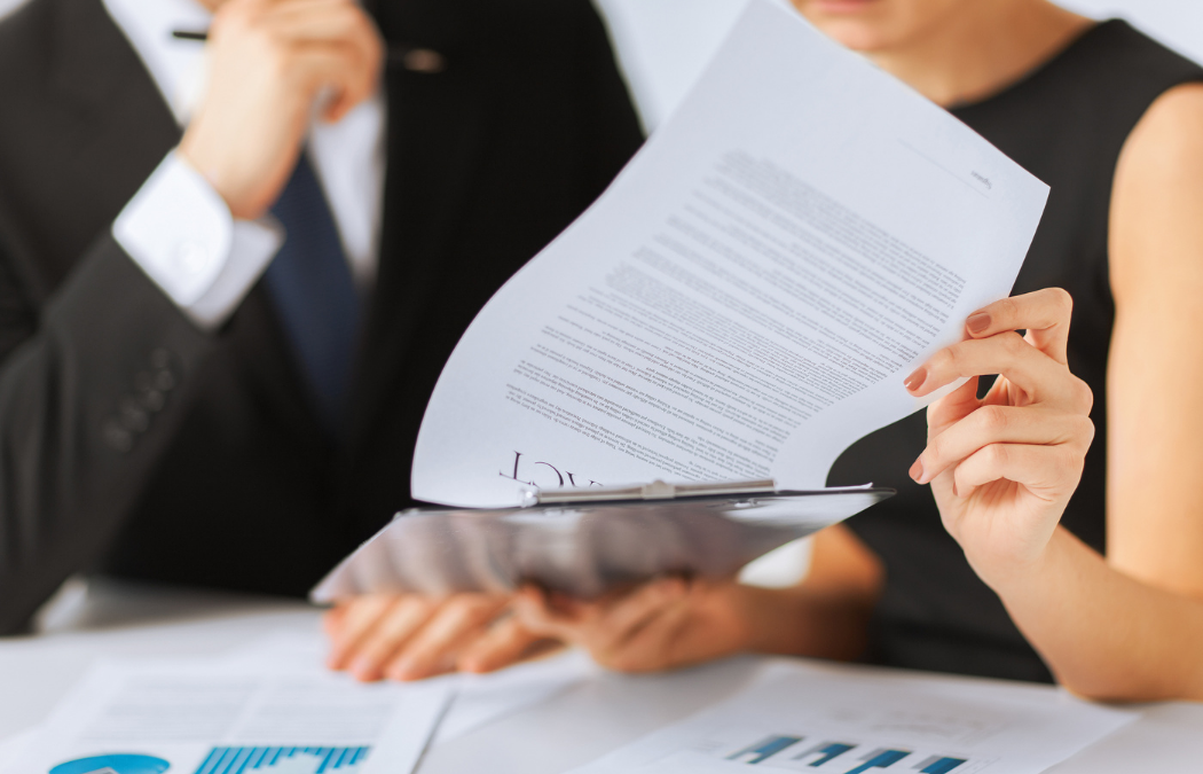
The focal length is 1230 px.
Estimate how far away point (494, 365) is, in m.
0.504
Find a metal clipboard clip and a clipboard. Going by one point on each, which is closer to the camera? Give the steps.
Metal clipboard clip: at (643, 492), depth ≈ 49.4 cm
Clipboard: at (588, 537), depth ≈ 55.7 cm
Comparison: 49.4 < 55.7
Answer: metal clipboard clip
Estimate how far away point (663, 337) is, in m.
0.499
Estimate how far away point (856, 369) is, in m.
0.498
